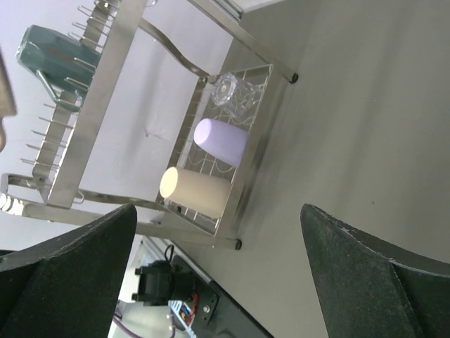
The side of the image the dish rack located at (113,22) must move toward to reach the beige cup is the right.
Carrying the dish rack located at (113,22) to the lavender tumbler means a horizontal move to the right in the frame.
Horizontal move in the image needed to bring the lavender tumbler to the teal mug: left.
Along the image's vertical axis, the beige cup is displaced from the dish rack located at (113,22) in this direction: down.
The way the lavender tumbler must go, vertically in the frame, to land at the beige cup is down.
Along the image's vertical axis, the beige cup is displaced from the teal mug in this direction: down.
